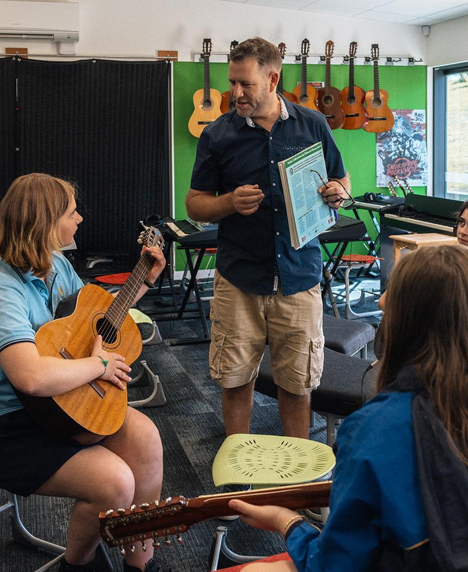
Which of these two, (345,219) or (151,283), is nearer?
(151,283)

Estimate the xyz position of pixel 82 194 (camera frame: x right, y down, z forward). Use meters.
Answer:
(-1.45, -0.88, 6.03)

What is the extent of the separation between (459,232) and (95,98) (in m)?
4.41

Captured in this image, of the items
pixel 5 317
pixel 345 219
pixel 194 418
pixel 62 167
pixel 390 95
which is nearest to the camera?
pixel 5 317

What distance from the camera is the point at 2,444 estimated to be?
166cm

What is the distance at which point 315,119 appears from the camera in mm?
2295

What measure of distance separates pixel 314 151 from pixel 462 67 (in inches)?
212

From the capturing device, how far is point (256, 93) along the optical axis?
2.15 metres

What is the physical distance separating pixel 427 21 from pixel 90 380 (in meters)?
6.47

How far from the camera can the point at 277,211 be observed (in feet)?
7.34

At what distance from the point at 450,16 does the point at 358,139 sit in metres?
1.53

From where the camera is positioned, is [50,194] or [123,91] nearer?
[50,194]

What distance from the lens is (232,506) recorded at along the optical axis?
1.22 metres

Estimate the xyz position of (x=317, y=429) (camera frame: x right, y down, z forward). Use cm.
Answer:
(40, 68, 302)

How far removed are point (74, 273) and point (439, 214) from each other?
12.2ft

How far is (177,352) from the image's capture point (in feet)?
14.3

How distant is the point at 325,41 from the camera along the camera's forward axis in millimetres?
6641

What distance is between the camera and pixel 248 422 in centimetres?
244

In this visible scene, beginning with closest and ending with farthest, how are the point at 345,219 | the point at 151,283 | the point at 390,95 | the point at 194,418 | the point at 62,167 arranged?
the point at 151,283 → the point at 194,418 → the point at 345,219 → the point at 62,167 → the point at 390,95

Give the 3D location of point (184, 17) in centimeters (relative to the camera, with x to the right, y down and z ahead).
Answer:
(-49, -263, 620)

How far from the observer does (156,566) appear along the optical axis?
1827 millimetres

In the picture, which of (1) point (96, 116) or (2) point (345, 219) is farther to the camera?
(1) point (96, 116)

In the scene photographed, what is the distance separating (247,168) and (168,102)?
4360 millimetres
